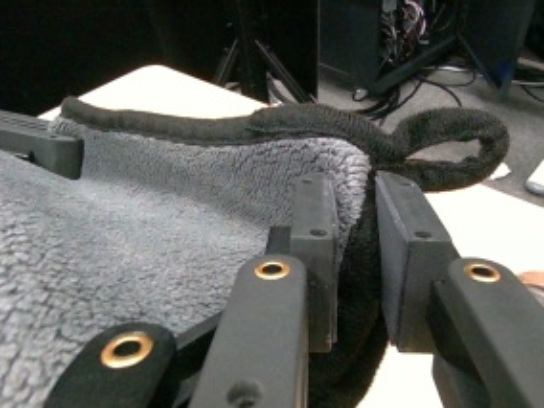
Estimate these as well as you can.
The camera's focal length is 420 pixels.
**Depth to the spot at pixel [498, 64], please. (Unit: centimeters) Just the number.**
131.9

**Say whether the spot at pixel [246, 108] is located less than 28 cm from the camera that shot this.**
no

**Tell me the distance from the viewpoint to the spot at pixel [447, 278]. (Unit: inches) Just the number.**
2.6

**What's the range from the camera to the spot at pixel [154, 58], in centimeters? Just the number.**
133.1

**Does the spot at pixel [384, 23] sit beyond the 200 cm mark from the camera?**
no

